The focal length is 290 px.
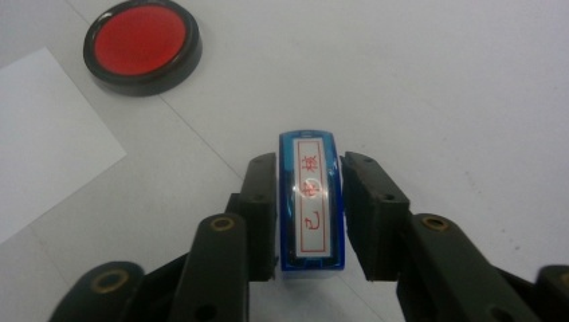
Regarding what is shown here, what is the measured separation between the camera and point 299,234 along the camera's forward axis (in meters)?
0.081

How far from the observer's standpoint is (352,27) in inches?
7.63

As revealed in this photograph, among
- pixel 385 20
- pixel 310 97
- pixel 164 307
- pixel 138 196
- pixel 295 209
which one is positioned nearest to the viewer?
pixel 164 307

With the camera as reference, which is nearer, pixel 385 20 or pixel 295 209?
pixel 295 209

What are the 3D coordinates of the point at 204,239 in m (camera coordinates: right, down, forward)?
(-0.017, 0.017, 0.064)

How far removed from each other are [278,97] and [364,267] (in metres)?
0.117

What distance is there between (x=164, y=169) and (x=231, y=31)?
10.3 cm

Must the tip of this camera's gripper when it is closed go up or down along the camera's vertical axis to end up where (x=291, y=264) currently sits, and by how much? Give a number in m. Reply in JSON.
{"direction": "down", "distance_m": 0.022}

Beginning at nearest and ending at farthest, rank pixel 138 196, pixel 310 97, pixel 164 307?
pixel 164 307 < pixel 138 196 < pixel 310 97

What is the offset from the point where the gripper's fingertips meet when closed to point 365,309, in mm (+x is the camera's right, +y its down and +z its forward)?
(27, 59, 16)

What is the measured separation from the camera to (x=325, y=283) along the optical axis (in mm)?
132

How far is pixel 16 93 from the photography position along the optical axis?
17.5 centimetres

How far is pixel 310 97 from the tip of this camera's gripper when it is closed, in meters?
0.074

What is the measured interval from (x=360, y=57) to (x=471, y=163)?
0.294ft

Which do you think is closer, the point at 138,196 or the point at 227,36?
the point at 138,196

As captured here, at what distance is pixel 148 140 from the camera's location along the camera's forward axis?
16.2 cm

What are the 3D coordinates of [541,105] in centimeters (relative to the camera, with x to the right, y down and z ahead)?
(15.0, -3.2, 16.9)

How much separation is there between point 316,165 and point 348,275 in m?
0.071

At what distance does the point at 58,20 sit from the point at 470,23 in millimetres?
280

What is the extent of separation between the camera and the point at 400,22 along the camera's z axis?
19.5cm

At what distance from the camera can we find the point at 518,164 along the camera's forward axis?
0.508 ft

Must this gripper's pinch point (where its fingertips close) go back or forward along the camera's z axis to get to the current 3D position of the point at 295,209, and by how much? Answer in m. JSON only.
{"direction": "back", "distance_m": 0.029}

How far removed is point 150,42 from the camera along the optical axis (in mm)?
174

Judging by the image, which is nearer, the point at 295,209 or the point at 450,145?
the point at 295,209

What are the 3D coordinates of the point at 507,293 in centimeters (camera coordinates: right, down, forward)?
(3.8, 2.3, 5.0)

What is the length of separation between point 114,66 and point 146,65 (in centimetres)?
1.9

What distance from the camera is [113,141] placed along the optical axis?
162 millimetres
